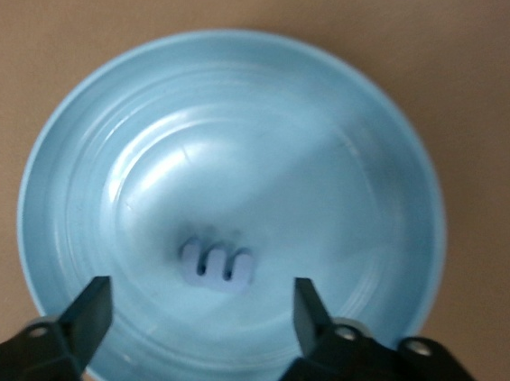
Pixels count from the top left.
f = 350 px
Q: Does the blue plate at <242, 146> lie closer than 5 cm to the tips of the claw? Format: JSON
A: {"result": false}
